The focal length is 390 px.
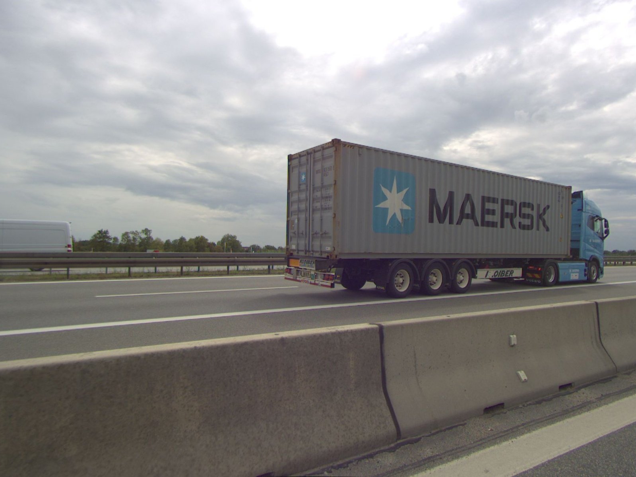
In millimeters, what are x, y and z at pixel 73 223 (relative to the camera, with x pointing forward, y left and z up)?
(21227, 13330, 793)

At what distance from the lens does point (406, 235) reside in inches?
442

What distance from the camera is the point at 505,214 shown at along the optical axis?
14.0m

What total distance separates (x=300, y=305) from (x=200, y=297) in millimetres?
2561

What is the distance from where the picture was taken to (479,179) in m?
13.1

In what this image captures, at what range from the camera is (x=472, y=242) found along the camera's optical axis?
1295 cm

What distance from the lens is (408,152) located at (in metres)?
11.2

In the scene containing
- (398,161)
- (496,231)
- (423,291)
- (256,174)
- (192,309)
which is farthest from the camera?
(496,231)

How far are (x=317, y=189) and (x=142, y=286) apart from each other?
5972 mm

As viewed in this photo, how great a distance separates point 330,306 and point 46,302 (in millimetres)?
6301

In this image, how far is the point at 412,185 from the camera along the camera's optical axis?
11.3 meters

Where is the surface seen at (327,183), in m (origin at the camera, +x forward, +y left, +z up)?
(9.66, -0.23, 1.31)

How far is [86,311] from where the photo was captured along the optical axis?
7.56m

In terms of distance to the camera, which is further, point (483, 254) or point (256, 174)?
point (483, 254)

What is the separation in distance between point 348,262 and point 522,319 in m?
5.99

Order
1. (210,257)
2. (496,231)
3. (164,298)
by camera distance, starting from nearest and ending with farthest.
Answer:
(164,298)
(496,231)
(210,257)

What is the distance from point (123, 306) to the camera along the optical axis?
325 inches

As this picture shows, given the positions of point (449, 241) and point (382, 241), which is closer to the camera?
point (382, 241)

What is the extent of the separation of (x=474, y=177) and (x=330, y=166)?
5830mm

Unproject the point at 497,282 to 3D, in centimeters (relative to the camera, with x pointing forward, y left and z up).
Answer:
(1514, -693, -164)

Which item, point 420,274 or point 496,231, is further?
point 496,231

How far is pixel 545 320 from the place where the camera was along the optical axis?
4.39 metres

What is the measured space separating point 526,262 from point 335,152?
9246 mm
